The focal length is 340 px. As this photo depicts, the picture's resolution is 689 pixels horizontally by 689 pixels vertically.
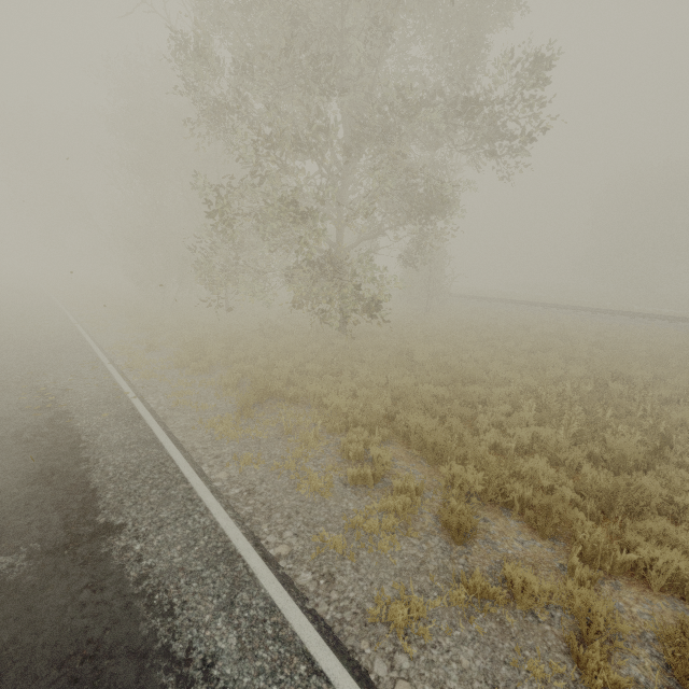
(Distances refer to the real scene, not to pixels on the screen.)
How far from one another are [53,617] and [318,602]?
2596 millimetres

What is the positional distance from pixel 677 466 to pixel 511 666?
20.5 feet

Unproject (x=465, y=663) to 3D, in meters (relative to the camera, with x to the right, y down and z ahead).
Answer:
(1.17, 3.07, 3.31)

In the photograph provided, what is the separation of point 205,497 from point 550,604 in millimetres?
4675

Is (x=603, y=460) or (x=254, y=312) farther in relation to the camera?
(x=254, y=312)

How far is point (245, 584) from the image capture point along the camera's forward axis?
3855 mm

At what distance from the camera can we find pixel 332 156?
10586 millimetres

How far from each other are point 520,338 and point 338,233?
9.72 m

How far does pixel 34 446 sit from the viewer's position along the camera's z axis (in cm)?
623

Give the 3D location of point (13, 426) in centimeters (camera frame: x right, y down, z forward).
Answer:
(-658, 164, 685)

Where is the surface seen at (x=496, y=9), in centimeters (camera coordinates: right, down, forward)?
(538, -1183, 1216)

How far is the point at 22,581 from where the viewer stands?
370cm

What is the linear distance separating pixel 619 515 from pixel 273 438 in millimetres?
6144

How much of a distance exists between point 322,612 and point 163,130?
88.2 feet

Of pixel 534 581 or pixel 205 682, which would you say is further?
pixel 534 581

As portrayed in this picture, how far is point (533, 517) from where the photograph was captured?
16.2 ft

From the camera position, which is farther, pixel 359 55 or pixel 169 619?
pixel 359 55

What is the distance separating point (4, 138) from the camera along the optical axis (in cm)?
3497

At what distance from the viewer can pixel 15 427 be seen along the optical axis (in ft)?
22.4

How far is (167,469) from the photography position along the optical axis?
5.81 metres

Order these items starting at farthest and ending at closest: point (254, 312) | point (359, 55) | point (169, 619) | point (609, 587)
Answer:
point (254, 312) → point (359, 55) → point (609, 587) → point (169, 619)

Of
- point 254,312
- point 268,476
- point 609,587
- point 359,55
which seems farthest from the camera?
point 254,312

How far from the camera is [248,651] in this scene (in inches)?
125
